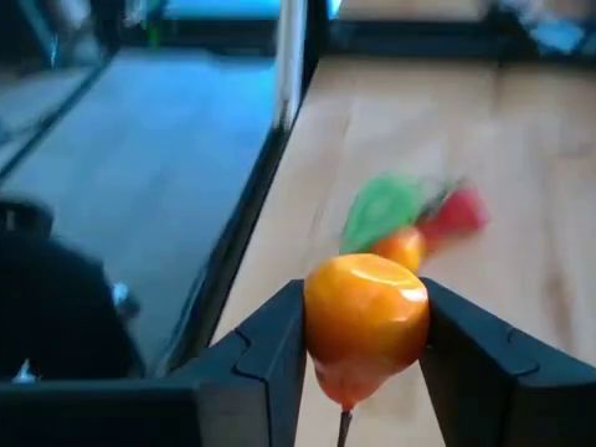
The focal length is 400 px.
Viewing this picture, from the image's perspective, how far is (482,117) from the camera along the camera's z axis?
0.36 metres

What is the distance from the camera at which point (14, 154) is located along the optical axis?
5.865 ft

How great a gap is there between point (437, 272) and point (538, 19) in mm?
314

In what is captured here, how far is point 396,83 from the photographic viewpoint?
0.40 metres

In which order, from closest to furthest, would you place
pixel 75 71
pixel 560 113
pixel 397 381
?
pixel 397 381, pixel 560 113, pixel 75 71

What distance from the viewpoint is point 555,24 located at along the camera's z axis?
1.277 feet

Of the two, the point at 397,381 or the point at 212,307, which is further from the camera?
the point at 212,307

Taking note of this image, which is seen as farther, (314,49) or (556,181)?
(314,49)

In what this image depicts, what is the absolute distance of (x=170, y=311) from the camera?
10.97 inches

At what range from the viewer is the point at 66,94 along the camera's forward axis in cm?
203.9

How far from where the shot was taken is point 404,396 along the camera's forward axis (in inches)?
8.96

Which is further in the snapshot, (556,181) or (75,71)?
(75,71)

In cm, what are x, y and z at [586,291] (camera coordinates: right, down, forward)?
(18.8, 4.4, 24.7)

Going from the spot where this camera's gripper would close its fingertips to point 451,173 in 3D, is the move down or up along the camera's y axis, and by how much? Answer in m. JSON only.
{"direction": "up", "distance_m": 0.060}

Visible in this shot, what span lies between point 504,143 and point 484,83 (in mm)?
86

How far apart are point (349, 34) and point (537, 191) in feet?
0.86

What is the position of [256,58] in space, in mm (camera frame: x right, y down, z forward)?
(-46, -184, 453)

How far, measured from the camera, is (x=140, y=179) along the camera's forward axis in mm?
1518

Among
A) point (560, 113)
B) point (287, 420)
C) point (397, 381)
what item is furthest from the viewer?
point (560, 113)

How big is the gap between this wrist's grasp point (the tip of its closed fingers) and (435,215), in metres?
0.19

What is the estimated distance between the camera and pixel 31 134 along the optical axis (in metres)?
1.86

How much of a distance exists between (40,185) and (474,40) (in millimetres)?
1660

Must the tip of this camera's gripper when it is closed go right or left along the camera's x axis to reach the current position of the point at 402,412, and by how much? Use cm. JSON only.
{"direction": "right", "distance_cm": 4.1}

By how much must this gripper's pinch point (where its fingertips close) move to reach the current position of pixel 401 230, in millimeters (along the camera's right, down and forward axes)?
(51, -14, 157)

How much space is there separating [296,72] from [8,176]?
67.75 inches

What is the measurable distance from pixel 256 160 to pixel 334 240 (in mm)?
113

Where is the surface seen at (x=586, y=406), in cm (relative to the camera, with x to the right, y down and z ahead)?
(3.2, 2.1, 4.3)
